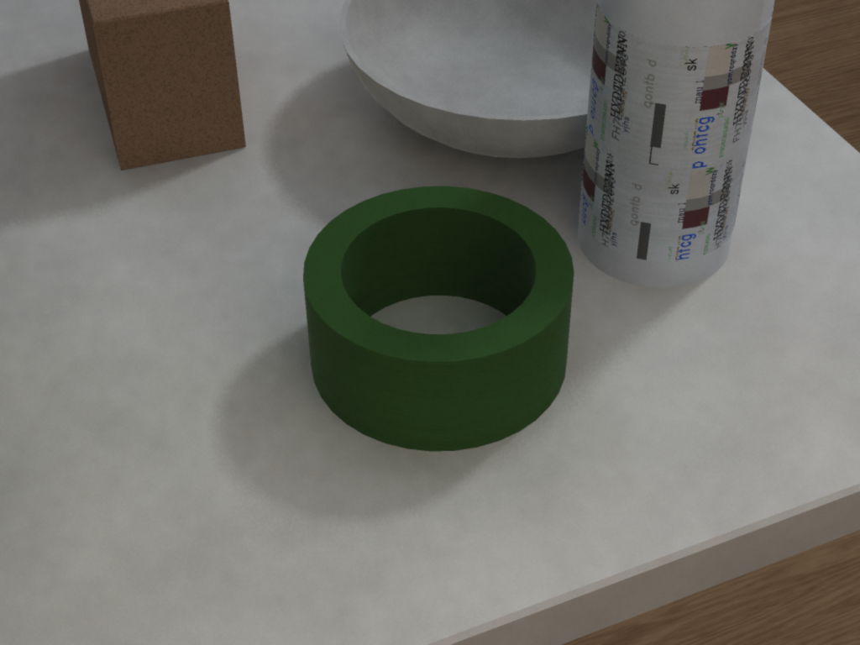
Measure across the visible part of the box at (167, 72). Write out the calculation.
True size ≈ 6.4 cm
Edge pixels: (98, 85), (235, 60)
Apparent size = √((235 − 98)² + (85 − 60)²) = 139 px
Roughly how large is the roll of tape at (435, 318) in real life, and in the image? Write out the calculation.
True size ≈ 10.1 cm
Edge pixels: (307, 322), (570, 314)
Apparent size = √((570 − 307)² + (322 − 314)²) = 263 px
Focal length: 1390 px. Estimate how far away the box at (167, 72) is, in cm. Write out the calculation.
Distance = focal length × true size ÷ apparent size = 1390 × 6.4 ÷ 139 = 64.0 cm
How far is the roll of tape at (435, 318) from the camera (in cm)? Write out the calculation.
Distance = focal length × true size ÷ apparent size = 1390 × 10.1 ÷ 263 = 53.4 cm
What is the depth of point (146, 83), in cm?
64.3
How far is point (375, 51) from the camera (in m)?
0.702
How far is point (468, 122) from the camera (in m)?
0.617
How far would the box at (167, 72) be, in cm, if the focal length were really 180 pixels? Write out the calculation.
Distance = focal length × true size ÷ apparent size = 180 × 6.4 ÷ 139 = 8.3 cm
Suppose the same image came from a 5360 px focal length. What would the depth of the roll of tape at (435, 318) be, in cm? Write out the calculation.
Distance = focal length × true size ÷ apparent size = 5360 × 10.1 ÷ 263 = 205.8 cm
